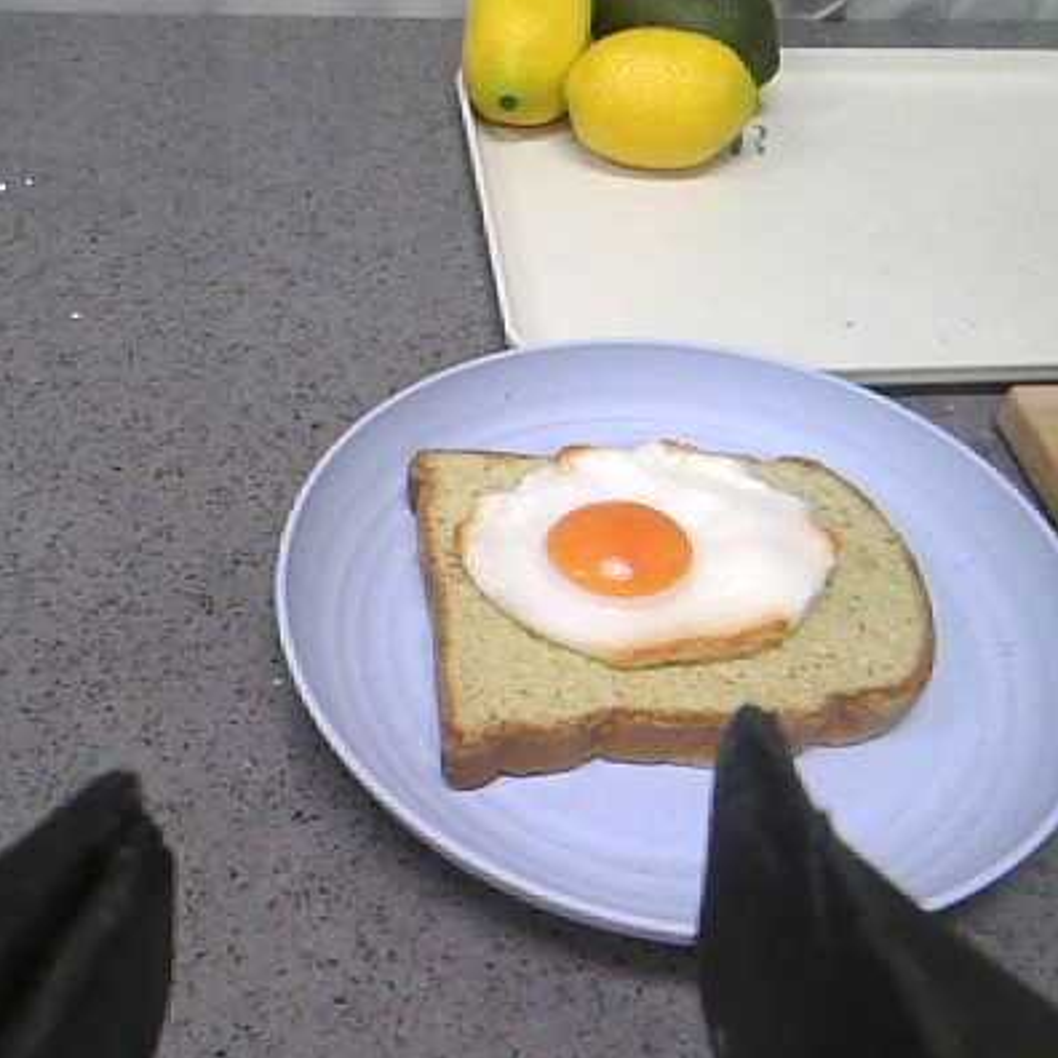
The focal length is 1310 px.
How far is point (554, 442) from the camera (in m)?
0.434
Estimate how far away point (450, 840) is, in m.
0.298
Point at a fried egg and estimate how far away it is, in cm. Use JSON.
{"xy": [642, 557], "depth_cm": 36.2}
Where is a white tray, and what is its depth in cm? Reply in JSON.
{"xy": [933, 217], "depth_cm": 57.1}
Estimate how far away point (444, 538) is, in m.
0.380
